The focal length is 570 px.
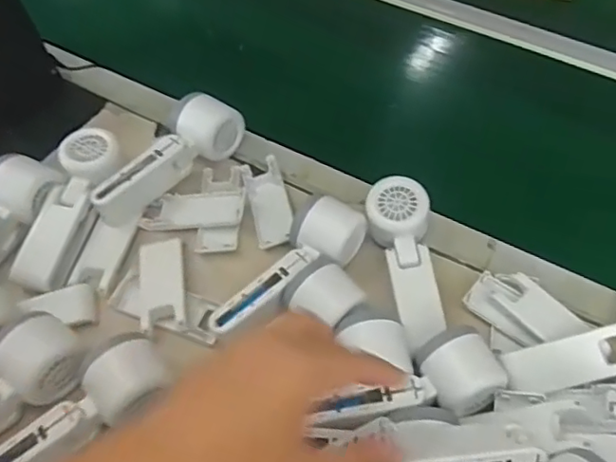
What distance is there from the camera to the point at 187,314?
51.5 centimetres

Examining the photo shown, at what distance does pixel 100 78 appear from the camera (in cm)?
72.0

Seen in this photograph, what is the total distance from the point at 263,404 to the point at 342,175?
0.335m

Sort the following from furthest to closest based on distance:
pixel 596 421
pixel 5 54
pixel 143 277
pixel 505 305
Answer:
pixel 5 54 → pixel 143 277 → pixel 505 305 → pixel 596 421

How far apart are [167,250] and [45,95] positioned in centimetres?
26.5

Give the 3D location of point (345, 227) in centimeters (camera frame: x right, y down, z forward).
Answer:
(3.5, -0.3, 51.1)

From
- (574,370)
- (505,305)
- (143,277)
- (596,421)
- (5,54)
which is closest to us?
(596,421)

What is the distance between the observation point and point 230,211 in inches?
23.31

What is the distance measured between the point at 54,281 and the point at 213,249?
141 mm

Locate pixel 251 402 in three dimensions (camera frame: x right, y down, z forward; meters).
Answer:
(-0.029, 0.092, 0.309)

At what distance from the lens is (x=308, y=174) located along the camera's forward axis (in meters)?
0.605

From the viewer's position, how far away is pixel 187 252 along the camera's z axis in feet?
1.857

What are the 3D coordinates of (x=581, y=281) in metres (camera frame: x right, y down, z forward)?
(0.262, 0.048, 0.519)

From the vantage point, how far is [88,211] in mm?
568

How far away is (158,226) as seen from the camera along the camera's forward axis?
584 millimetres

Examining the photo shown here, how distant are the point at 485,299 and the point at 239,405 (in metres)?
0.266

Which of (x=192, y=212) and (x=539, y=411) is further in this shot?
(x=192, y=212)

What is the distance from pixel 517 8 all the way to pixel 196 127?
61.3cm

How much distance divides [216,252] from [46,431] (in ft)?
0.682

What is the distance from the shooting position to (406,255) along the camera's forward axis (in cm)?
50.7

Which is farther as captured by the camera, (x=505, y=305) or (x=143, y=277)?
(x=143, y=277)

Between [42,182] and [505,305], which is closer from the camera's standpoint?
[505,305]

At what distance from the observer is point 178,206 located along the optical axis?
589mm
